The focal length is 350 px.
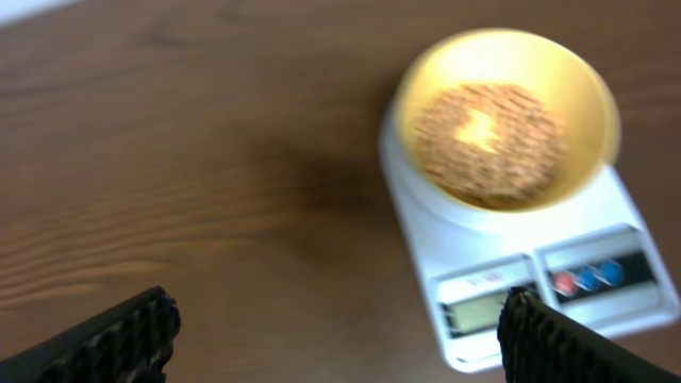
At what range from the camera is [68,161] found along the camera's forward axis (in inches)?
13.05

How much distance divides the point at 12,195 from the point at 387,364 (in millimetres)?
377

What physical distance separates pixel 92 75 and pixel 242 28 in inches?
6.62

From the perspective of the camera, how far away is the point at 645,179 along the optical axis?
256 mm

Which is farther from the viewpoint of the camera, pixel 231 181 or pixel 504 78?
pixel 231 181

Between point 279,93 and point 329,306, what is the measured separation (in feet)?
0.645

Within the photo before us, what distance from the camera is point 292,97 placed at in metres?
0.320

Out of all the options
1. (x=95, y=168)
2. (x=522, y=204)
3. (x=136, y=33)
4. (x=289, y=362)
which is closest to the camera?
(x=522, y=204)

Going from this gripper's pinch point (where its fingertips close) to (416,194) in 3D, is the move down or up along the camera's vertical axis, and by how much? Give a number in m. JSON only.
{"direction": "up", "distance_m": 0.032}

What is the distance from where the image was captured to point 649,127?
0.878ft

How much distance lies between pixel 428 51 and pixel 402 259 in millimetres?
191

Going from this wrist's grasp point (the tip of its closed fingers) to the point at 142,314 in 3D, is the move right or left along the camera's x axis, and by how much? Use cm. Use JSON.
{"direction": "left", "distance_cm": 4.8}

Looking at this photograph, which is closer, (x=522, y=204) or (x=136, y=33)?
(x=522, y=204)

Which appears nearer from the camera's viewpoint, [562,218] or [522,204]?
[522,204]

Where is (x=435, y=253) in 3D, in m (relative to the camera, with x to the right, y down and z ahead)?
(0.063, 0.042, 0.237)

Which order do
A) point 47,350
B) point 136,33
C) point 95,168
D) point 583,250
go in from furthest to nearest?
1. point 136,33
2. point 95,168
3. point 583,250
4. point 47,350

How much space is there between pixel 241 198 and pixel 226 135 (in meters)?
0.064

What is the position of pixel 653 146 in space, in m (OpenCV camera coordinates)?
(0.238, -0.035, 0.262)

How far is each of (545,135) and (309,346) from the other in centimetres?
21.9

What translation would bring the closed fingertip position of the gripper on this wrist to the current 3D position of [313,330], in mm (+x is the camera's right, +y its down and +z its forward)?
(-21, 68, 159)

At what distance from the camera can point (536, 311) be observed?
8.5 cm

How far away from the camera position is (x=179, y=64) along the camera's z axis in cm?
35.1

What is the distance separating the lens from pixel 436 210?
236 mm

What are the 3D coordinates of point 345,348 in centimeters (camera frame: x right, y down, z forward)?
(0.1, 11.2, 24.7)

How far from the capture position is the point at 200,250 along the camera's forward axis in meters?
0.285

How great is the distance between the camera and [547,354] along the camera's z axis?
7.9cm

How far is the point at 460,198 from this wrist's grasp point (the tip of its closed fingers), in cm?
14.1
